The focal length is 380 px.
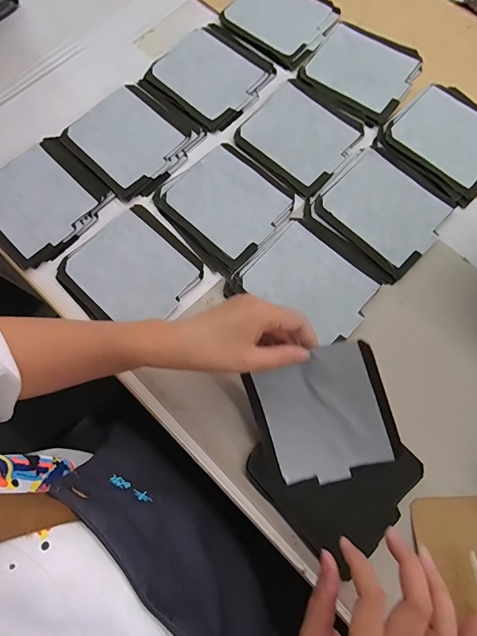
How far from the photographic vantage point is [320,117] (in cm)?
49.8

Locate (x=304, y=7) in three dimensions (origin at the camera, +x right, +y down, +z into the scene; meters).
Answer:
(0.097, -0.458, 0.556)

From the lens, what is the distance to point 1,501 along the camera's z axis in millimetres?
215

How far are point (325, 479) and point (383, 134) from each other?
0.428 metres

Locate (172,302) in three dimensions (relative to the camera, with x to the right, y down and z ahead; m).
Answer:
(-0.075, -0.018, 0.428)

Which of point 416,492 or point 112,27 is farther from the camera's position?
point 112,27

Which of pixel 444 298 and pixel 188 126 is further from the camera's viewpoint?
pixel 188 126

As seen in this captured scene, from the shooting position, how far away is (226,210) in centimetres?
46.7

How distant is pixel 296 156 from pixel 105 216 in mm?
253

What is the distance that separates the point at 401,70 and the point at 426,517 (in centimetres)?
55.3

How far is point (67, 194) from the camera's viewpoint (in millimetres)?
456

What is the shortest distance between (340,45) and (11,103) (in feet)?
1.521

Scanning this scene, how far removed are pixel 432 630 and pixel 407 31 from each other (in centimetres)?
68.5

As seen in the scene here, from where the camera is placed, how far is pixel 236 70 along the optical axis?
1.709 feet

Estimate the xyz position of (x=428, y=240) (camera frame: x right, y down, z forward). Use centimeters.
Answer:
(22.3, -9.1, 44.3)

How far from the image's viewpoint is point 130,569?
0.783ft

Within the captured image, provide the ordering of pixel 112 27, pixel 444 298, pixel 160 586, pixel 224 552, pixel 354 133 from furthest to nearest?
pixel 112 27, pixel 354 133, pixel 444 298, pixel 224 552, pixel 160 586

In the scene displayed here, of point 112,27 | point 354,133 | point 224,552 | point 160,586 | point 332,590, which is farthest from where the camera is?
point 112,27

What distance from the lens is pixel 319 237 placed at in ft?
1.475

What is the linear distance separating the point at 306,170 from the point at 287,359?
0.269 m

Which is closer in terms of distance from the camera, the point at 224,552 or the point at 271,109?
the point at 224,552

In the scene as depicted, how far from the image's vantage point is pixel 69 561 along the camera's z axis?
0.219 meters

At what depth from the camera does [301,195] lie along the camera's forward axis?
0.469 m
